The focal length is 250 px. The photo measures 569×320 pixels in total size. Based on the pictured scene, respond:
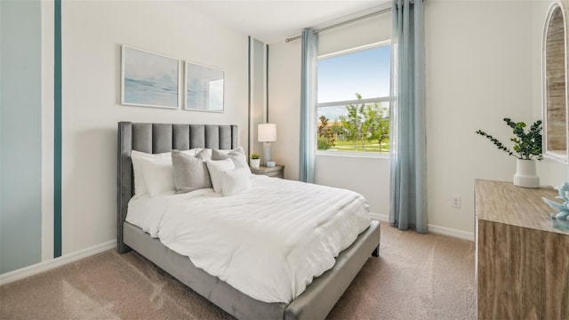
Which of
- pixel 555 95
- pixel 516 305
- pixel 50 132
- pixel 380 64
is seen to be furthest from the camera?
pixel 380 64

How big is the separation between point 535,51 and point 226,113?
3.43 m

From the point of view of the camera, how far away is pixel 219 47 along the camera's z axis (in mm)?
3512

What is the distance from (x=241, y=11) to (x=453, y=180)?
3.27 metres

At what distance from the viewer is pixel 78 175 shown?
90.2 inches

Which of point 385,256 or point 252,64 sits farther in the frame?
point 252,64

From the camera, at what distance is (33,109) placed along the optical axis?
2.01m

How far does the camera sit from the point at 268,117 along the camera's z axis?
4.35 m

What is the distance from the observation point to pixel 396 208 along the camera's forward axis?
3078mm

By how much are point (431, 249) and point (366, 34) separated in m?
2.72

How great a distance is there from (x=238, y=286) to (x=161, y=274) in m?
1.06

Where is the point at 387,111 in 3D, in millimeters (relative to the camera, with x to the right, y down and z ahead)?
(1358, -641, 3293)

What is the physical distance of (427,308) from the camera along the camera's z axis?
5.42 ft

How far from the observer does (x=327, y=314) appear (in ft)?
4.74

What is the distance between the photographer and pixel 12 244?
1.95m

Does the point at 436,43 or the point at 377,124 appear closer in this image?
the point at 436,43

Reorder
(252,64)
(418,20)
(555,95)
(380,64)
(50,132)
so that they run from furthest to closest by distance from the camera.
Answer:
(252,64)
(380,64)
(418,20)
(50,132)
(555,95)

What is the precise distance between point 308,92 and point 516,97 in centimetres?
236

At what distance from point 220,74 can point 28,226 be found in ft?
8.45

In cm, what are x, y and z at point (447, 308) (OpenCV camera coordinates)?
(108, 99, 165)

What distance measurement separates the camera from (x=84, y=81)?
2.28 metres

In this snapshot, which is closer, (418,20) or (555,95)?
(555,95)

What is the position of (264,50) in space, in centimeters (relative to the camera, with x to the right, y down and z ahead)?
(-34, -187, 424)
